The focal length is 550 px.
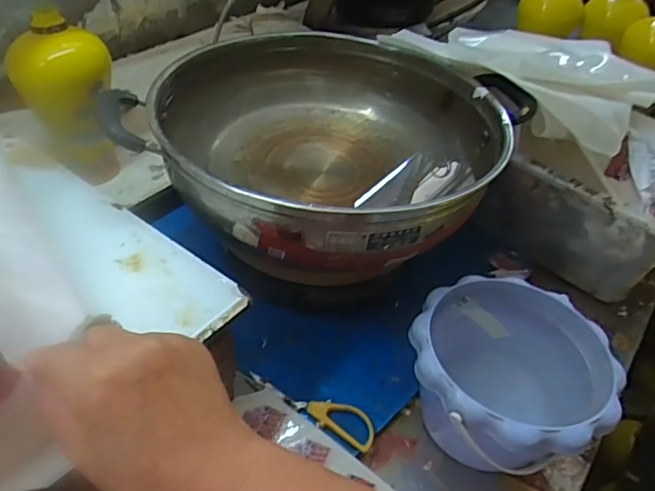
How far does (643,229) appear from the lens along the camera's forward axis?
538 mm

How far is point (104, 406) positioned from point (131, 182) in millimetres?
460

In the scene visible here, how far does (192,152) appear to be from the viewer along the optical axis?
0.55 metres

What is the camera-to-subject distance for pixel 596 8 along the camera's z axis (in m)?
0.95

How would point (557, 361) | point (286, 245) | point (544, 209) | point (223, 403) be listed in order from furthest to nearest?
point (544, 209)
point (557, 361)
point (286, 245)
point (223, 403)

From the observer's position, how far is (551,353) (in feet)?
1.62

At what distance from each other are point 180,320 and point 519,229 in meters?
0.43

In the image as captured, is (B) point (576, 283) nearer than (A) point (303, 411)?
No

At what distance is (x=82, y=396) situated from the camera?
0.817 ft

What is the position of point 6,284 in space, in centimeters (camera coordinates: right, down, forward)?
(-19.8, 2.4, 32.6)

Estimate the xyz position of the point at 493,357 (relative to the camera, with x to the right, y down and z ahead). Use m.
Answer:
(0.153, 0.104, 0.516)

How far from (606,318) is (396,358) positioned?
261 mm

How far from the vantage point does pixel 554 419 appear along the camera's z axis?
0.47 meters

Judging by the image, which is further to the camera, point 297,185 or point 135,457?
point 297,185

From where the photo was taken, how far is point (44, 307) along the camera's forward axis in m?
0.34

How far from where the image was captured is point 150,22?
1008 mm

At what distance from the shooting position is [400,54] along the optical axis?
0.62 metres

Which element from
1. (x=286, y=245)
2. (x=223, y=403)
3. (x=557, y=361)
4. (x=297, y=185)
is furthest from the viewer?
(x=297, y=185)

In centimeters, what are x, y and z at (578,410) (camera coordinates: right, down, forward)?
(20.0, 13.2, 45.0)

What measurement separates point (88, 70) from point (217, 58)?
139 mm

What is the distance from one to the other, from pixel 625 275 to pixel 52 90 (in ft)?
2.08

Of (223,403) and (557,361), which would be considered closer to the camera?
(223,403)

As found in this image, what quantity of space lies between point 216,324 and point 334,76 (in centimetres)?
36.7
